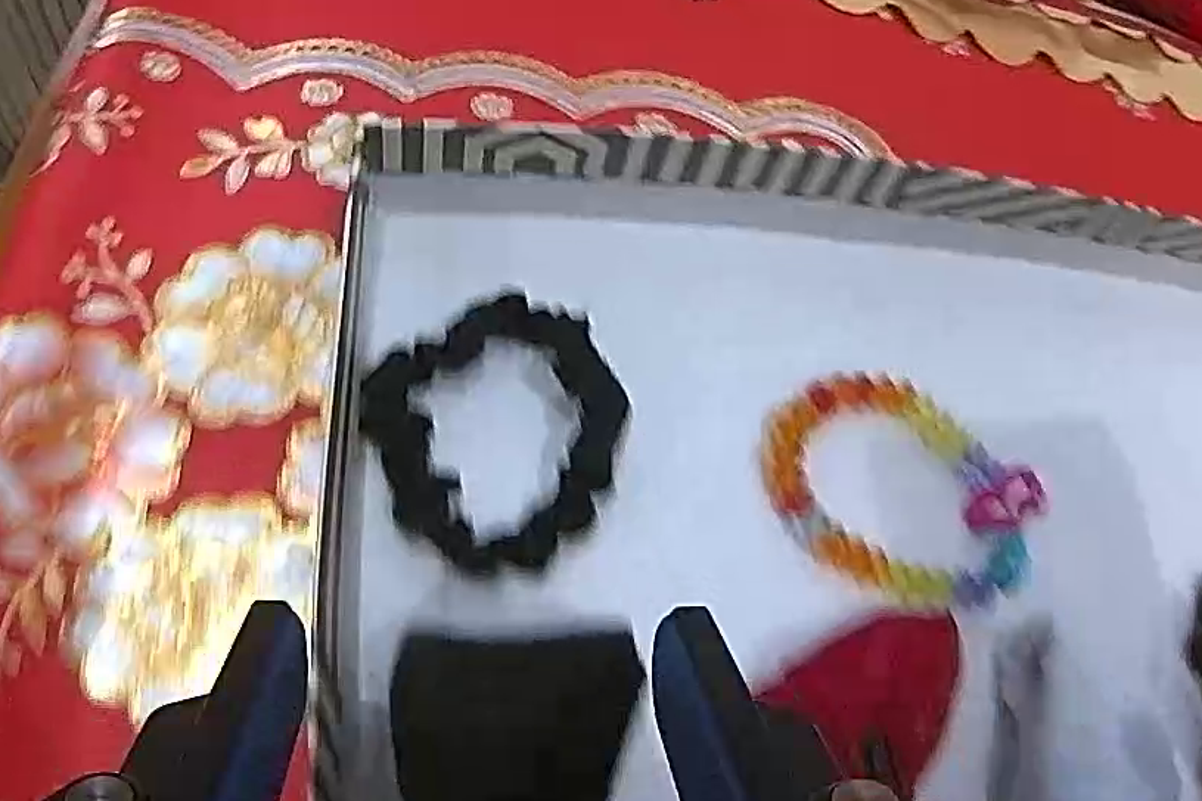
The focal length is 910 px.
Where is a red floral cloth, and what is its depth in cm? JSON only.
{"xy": [130, 478], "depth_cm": 20.9}
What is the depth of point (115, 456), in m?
0.210
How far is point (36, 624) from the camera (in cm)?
19.0
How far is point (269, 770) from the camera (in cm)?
9.7
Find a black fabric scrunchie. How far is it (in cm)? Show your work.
Position in the image: (425, 505)
Endpoints: (391, 502), (615, 379)
Apparent size = √((615 - 391)² + (502 - 379)²) = 256 px
Actual size ≈ 5.9 cm
Distance from the camera = focal length · actual size / apparent size = 910 · 5.9 / 256 = 21.0 cm
